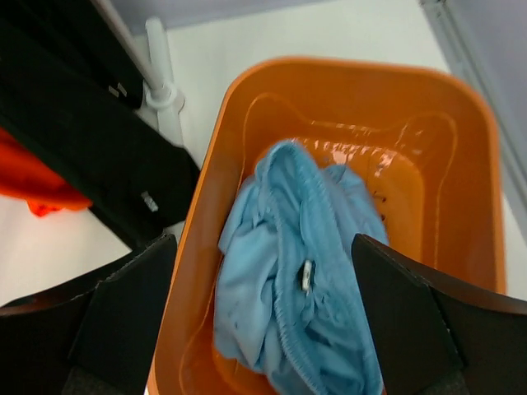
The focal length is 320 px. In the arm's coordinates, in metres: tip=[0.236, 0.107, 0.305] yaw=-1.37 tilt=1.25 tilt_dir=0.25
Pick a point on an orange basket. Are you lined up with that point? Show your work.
Orange basket: pixel (412, 129)
Spot straight below the gripper: (290, 290)
Error right in the picture ≈ 0.162 m
Error up in the picture ≈ 0.199 m
Picture right, in the arm's axes = (cos(yaw), sin(yaw)) = (cos(-1.37), sin(-1.37)) = (0.199, -0.980)
Picture up, in the arm's axes = (-sin(yaw), cos(yaw)) = (0.980, 0.199)
Move = error right × picture right + error up × picture up = 0.162 × (0.199, -0.980) + 0.199 × (0.980, 0.199) = (0.227, -0.119) m
Target = tip + move = (0.236, 0.107) + (0.227, -0.119) = (0.463, -0.012) m
Distance to move = √(0.227² + (-0.119)²) = 0.256 m
Lined up (within 0.02 m)? 0.256 ≥ 0.02, so no
